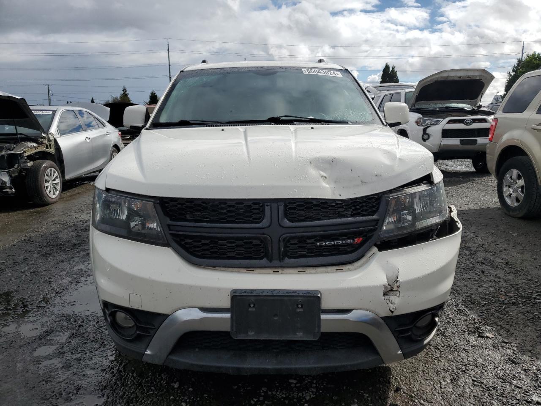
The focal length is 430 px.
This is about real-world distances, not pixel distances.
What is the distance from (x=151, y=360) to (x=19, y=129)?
21.8ft

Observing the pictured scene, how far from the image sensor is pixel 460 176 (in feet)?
29.5

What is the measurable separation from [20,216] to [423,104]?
26.9 ft

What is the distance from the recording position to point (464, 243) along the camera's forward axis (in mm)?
4453

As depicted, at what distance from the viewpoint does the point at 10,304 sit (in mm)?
3211

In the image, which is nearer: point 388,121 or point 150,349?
point 150,349

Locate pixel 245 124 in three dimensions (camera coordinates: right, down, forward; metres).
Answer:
(-0.16, -0.50, 2.74)

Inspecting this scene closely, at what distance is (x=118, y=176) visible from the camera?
6.39 feet

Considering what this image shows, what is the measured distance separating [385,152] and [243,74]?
161cm

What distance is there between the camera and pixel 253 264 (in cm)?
180

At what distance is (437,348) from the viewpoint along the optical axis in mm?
2506

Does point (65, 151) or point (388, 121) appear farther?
point (65, 151)

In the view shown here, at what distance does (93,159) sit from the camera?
8055mm

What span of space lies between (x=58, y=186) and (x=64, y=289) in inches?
159

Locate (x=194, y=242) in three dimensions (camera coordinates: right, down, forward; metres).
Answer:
(-0.32, 0.17, 1.83)

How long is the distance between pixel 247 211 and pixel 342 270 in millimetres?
468

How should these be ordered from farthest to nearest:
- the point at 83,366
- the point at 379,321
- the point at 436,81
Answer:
the point at 436,81 → the point at 83,366 → the point at 379,321

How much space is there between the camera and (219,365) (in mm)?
1744

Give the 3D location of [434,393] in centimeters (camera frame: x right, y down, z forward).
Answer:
(80, 92, 210)

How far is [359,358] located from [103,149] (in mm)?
7742

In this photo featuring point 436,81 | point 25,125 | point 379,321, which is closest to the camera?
point 379,321

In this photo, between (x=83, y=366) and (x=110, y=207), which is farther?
(x=83, y=366)

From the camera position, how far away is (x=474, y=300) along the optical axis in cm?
315
